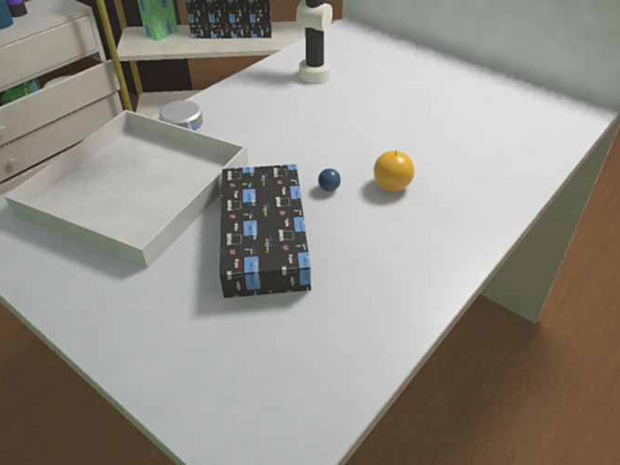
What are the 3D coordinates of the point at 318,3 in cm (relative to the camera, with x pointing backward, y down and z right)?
(-123.0, -49.5, 1.9)

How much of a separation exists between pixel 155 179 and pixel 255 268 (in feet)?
1.148

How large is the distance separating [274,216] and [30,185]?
1.459 feet

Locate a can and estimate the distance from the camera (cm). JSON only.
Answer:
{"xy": [183, 114], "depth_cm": 118.4}

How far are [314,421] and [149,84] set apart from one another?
2.263 m

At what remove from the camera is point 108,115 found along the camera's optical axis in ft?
6.855

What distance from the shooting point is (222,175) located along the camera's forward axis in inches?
39.63

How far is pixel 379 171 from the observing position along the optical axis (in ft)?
3.337

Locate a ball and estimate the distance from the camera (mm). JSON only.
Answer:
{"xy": [329, 179], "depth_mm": 1024}

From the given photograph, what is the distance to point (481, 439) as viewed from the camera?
1.503 m

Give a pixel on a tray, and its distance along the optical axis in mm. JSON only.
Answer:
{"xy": [129, 186], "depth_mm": 1067}

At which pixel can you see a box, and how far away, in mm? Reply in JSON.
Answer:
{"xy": [263, 232], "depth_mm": 900}

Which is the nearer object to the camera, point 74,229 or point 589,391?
point 74,229

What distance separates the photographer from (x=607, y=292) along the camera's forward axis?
1.863 meters

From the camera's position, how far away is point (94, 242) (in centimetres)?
94.7

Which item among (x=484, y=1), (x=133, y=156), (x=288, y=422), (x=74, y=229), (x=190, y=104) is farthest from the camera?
(x=484, y=1)

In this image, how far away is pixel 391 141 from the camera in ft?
3.836

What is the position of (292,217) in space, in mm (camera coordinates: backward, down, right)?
(-926, -25, -29)

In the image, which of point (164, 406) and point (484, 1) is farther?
point (484, 1)

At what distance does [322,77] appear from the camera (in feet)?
4.364

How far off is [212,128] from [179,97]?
1.125m
